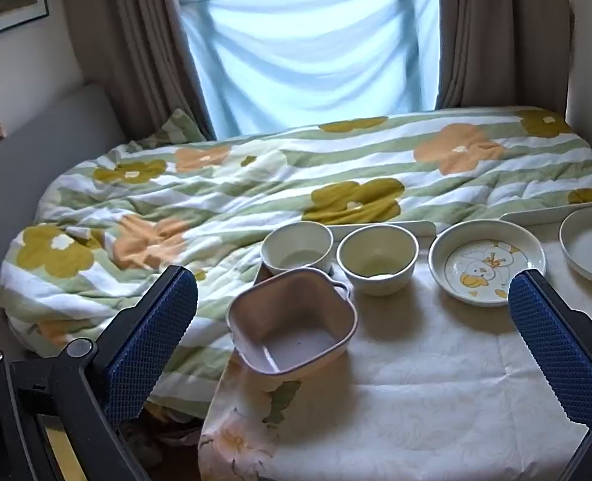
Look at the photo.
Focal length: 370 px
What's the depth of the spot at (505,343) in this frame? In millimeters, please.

About 404 millimeters.

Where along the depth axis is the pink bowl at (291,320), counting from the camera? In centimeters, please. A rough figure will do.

Around 52 centimeters.

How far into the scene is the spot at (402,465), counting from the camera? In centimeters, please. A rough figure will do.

33 centimeters or so.

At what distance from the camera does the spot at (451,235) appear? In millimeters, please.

Somewhere near 537 millimeters.

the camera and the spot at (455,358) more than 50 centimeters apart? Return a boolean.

false

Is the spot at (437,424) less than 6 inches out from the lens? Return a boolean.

false

